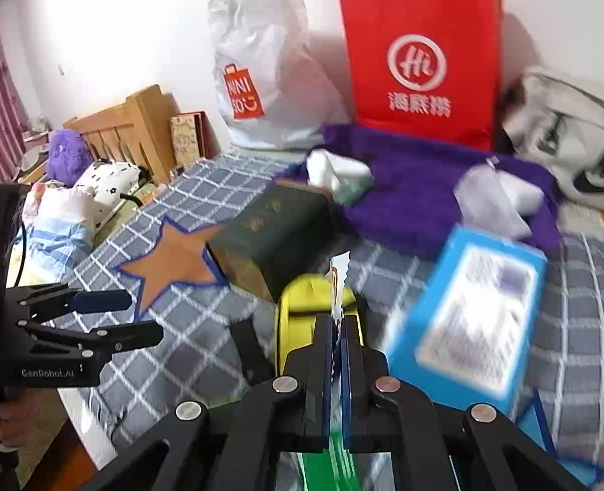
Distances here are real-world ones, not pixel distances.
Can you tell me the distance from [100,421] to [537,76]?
2.156ft

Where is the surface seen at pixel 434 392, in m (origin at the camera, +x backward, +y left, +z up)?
(-0.154, -0.076, -0.088)

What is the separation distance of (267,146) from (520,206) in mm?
432

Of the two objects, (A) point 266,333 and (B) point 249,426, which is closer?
(B) point 249,426

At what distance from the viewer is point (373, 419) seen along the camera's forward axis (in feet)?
0.226

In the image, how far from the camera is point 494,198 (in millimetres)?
294

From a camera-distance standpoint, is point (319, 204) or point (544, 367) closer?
point (544, 367)

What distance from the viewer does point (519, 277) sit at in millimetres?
191

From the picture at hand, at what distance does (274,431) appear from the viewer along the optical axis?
6.5 centimetres

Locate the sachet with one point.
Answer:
[341, 285]

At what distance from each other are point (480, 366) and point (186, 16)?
96.0 centimetres

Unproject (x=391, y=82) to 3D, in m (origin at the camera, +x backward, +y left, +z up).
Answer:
(-0.401, -0.128, 0.245)

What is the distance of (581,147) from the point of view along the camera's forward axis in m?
0.264

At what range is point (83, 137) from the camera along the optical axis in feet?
4.510

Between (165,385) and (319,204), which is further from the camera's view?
(319,204)

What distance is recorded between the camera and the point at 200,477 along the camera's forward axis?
0.054 metres

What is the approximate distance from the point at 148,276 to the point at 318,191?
0.802 ft

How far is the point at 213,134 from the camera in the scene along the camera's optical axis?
890 millimetres
